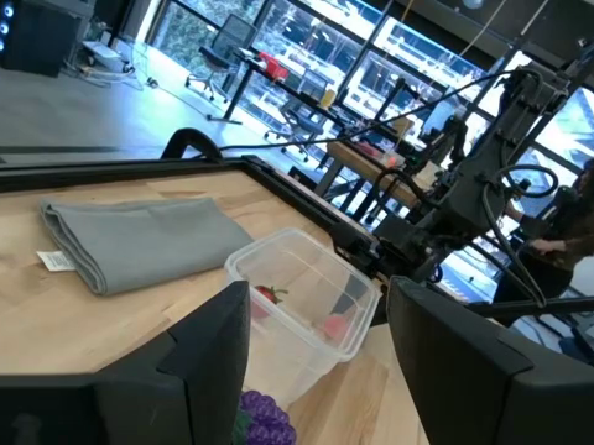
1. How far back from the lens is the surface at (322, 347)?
Approx. 28.0 cm
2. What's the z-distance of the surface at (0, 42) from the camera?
Approx. 257.2 cm
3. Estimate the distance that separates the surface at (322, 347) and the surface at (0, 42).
Approx. 330.0 cm
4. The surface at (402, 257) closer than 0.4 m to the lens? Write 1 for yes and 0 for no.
0
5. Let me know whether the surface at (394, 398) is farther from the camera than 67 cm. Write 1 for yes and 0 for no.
0
